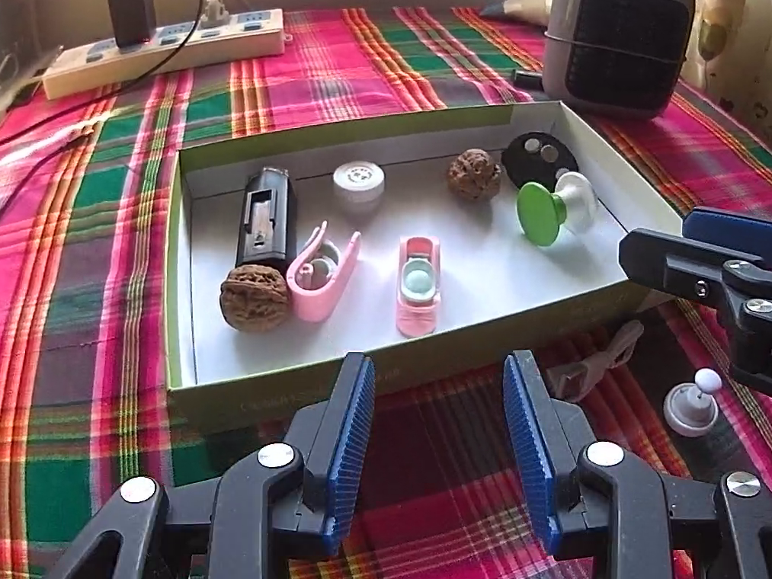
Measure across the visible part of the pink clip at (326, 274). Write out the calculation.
Real size ≈ 2.5 cm
Endpoints: (294, 260), (347, 283)
Apparent size = sqrt((347 - 294)^2 + (283 - 260)^2) = 58 px
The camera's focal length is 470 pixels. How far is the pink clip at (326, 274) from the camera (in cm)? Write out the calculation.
Distance from the camera = focal length * real size / apparent size = 470 * 2.5 / 58 = 20.3 cm
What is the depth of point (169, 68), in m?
0.359
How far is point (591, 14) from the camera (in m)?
0.301
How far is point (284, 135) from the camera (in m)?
0.237
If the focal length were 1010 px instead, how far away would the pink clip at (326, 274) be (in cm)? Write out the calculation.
Distance from the camera = focal length * real size / apparent size = 1010 * 2.5 / 58 = 43.5 cm
